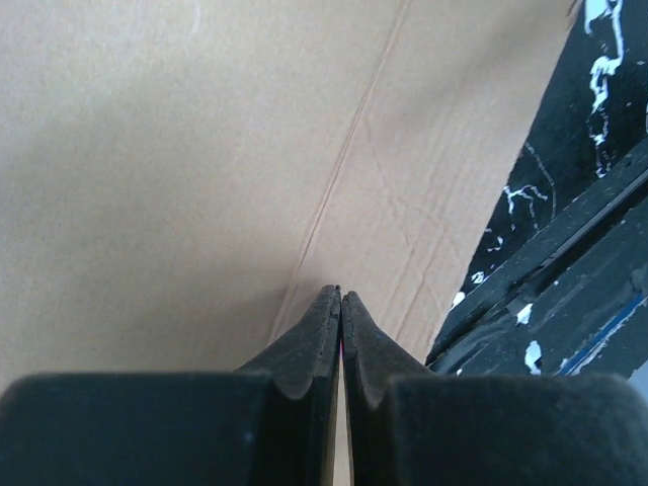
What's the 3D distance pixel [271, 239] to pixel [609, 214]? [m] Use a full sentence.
The distance from pixel [271, 239] to pixel [609, 214] is 0.190 metres.
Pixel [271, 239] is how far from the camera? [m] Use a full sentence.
The depth at pixel [271, 239] is 0.154 metres.
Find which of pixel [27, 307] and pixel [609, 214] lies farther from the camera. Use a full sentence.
Comparing how far pixel [27, 307] and pixel [609, 214] are from the camera, the farther is pixel [609, 214].
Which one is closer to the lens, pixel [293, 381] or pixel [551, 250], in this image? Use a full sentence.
Between pixel [293, 381] and pixel [551, 250], the one that comes first in depth is pixel [293, 381].
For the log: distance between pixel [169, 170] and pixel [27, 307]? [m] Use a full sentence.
The real-world distance between pixel [169, 170] and pixel [27, 307] is approximately 0.057 metres.
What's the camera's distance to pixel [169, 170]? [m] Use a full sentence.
The range from the camera to pixel [169, 170] is 0.135 metres.
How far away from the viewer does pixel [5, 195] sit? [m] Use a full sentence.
Pixel [5, 195] sits 0.121 metres from the camera.
